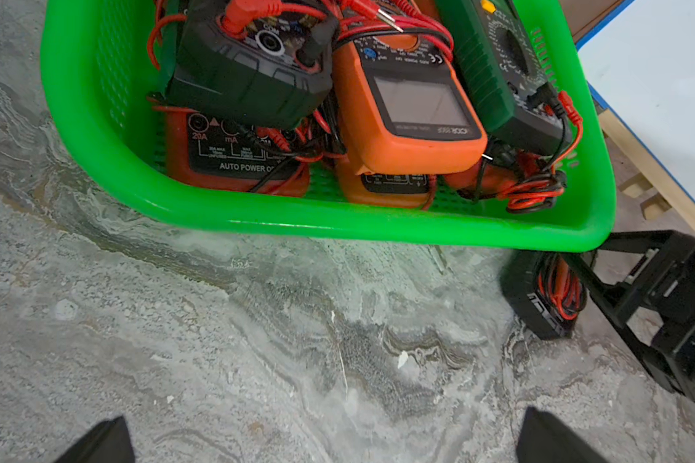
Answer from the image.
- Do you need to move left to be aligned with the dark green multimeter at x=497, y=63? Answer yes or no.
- no
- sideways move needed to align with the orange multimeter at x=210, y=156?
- 65 mm to the left
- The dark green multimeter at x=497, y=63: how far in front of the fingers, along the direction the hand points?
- 224 mm
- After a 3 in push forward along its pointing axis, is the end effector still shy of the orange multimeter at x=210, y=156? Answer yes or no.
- yes
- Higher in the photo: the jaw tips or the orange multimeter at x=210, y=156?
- the orange multimeter at x=210, y=156
